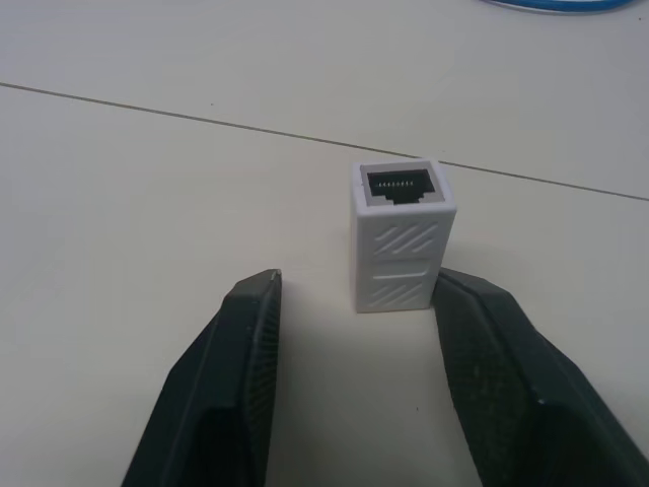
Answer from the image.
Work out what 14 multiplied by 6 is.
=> 84
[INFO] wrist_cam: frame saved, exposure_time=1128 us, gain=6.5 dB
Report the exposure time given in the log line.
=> The exposure time is 1128 us.
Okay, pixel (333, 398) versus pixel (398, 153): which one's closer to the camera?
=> pixel (333, 398)
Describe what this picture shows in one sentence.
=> A small white block with a network-style socket in its top stands on a pale surface between two dark gripper fingers.
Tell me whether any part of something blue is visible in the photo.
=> Yes, at the top edge.
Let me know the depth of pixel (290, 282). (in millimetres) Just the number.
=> 106
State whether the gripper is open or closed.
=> The gripper is open, with a clear gap between its fingers.
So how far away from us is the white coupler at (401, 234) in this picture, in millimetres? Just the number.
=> 83
